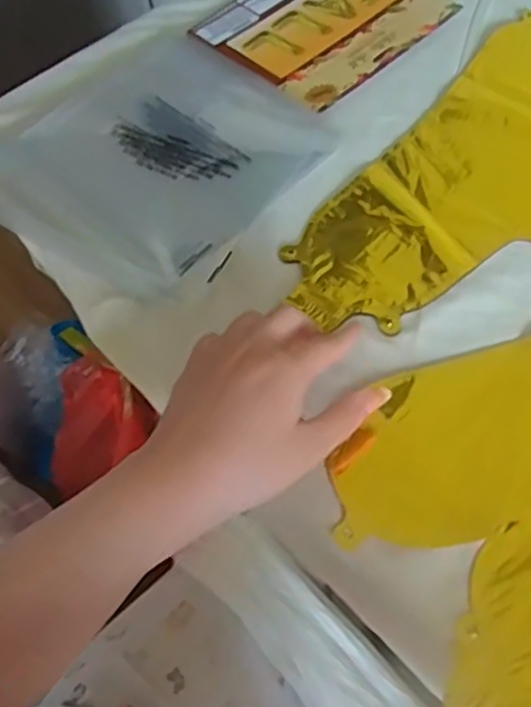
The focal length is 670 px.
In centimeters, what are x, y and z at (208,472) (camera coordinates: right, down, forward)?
(-2.9, 6.1, 34.6)

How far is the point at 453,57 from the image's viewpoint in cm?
57.6

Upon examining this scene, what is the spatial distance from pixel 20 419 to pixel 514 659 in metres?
0.967

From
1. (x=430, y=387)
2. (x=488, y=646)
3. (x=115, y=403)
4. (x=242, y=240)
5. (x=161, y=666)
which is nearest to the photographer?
(x=488, y=646)

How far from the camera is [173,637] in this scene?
565 mm

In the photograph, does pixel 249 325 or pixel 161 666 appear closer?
pixel 249 325

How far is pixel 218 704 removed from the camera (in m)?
0.538

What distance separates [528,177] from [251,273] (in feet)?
0.750

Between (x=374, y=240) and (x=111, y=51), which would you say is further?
(x=111, y=51)

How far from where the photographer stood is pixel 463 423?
41.2 cm

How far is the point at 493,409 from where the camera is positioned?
41.6cm

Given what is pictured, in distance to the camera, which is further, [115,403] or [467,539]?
[115,403]

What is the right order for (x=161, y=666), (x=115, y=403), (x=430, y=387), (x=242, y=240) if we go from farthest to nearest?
(x=115, y=403) > (x=161, y=666) > (x=242, y=240) > (x=430, y=387)

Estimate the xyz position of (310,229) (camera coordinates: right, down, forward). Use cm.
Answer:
(3.4, -9.3, 49.1)

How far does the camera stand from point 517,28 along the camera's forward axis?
1.931ft

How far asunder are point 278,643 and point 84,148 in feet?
1.444

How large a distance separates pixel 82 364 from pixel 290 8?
435 mm

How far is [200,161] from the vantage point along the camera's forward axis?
20.45 inches

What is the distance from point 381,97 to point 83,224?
26.9cm

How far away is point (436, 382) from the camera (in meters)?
0.426

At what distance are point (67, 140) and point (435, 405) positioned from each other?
36.7 cm

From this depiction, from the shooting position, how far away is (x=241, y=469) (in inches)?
13.68

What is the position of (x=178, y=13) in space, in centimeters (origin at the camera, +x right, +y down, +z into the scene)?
(-8.2, -32.2, 62.0)
